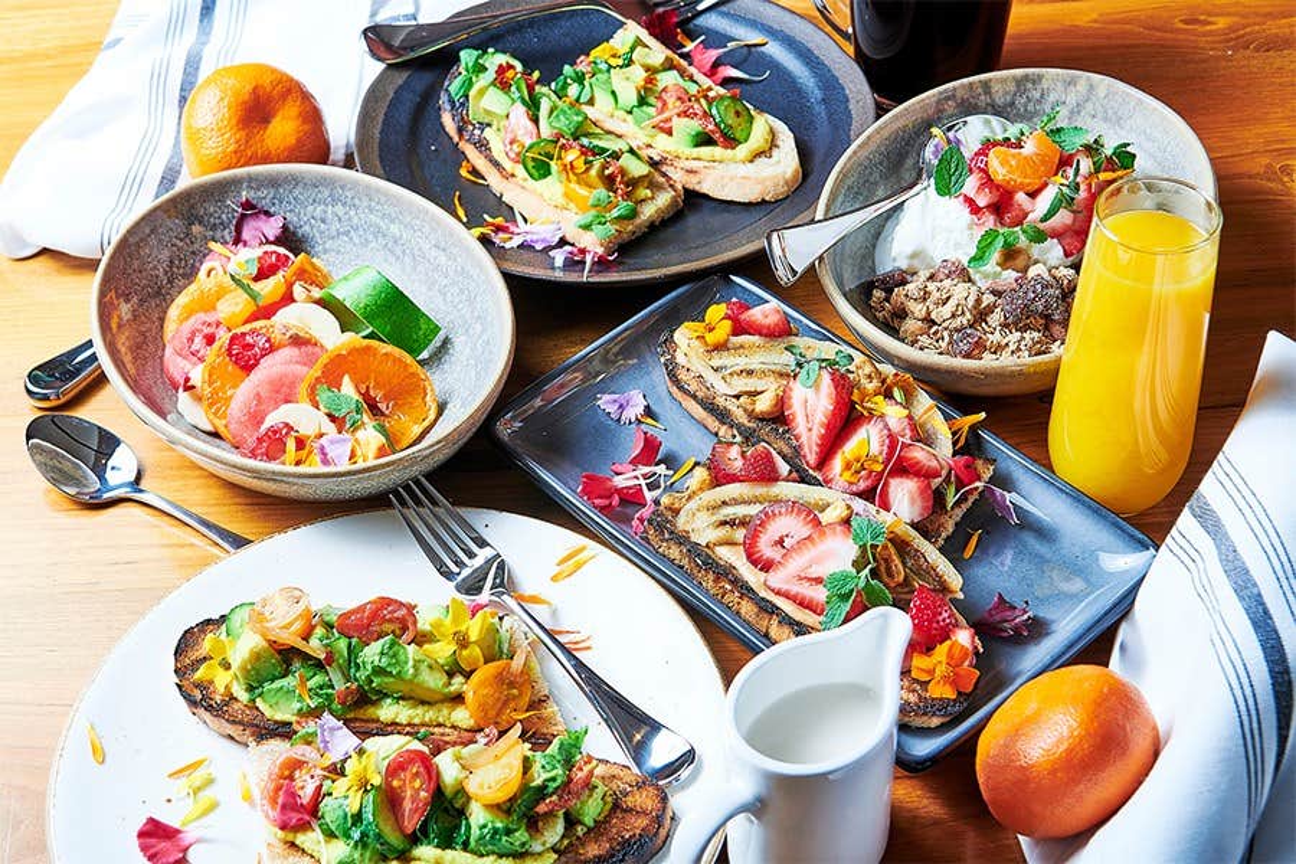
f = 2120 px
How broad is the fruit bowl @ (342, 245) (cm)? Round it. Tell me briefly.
Width-wise, the fruit bowl @ (342, 245) comes in at 18 cm.

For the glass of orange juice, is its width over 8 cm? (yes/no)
No.

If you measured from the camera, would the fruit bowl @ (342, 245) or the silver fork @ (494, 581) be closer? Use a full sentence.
For the fruit bowl @ (342, 245) versus the silver fork @ (494, 581), closer to the camera is the silver fork.

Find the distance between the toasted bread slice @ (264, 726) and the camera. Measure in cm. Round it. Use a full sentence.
The camera sees the toasted bread slice @ (264, 726) at a depth of 77 cm.

